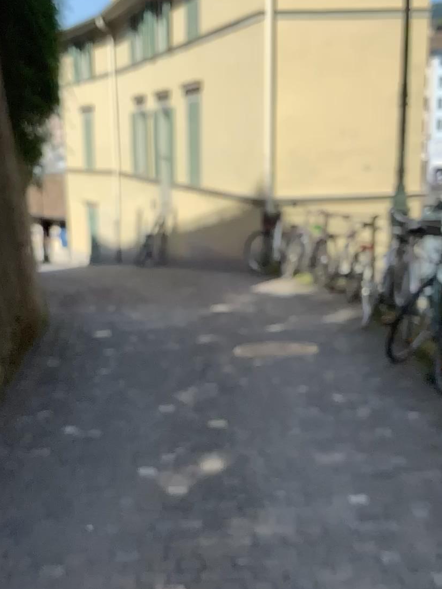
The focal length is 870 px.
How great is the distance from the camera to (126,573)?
306 centimetres

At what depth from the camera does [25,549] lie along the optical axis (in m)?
3.30

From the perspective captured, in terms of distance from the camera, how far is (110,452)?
454cm

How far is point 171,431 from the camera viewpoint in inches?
192

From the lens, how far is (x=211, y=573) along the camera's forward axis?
9.98ft

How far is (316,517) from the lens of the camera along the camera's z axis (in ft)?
11.6
